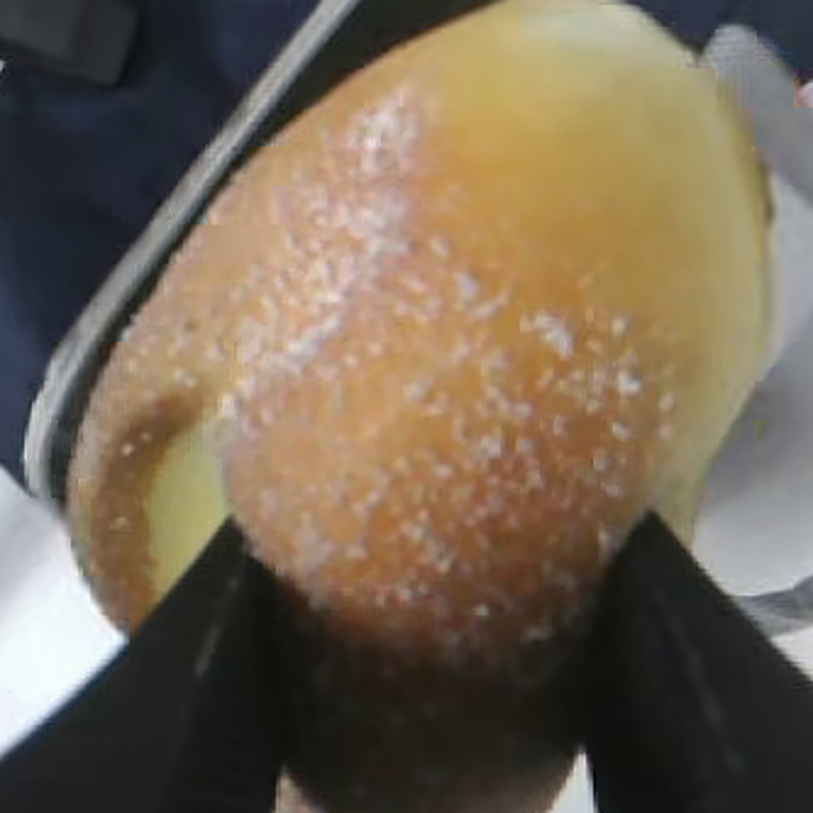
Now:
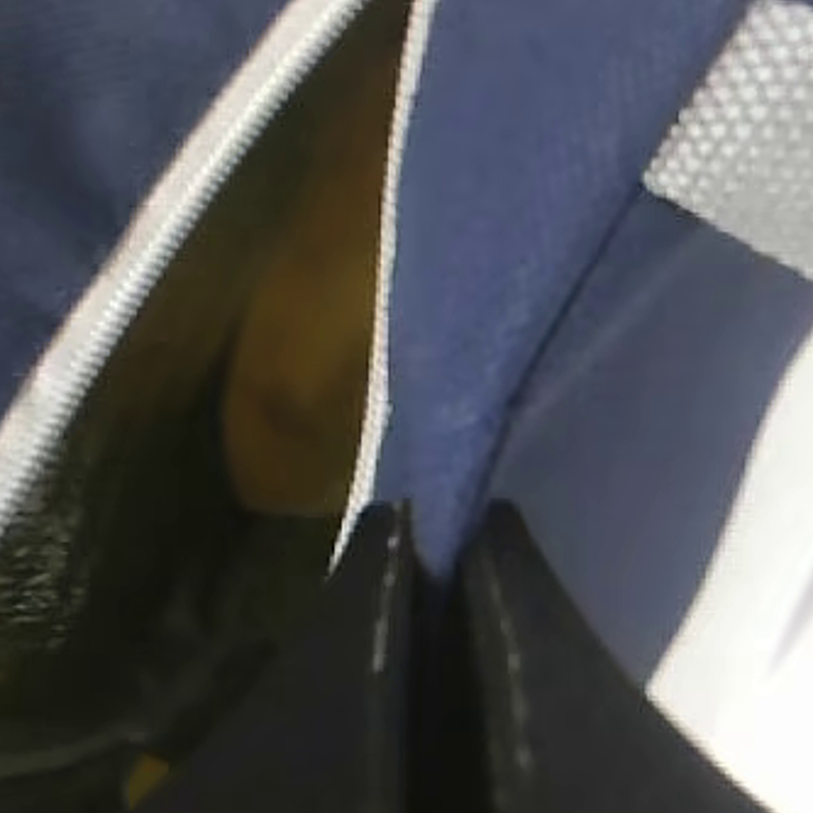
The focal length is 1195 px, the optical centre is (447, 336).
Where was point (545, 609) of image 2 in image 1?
on the gripper
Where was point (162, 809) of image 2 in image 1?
on the gripper
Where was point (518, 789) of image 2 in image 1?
on the gripper
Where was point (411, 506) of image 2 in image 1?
moved
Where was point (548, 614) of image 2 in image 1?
on the gripper
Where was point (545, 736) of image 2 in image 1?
on the gripper
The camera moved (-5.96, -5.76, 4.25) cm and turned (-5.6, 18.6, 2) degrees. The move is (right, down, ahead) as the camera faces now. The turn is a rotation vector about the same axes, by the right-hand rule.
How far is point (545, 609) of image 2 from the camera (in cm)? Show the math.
Match in image 1: it moves with the camera, so can't triangulate
Depth by eye ~ 9.5 cm
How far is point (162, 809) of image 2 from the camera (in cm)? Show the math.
Match in image 1: it moves with the camera, so can't triangulate
Depth by eye ~ 7.0 cm
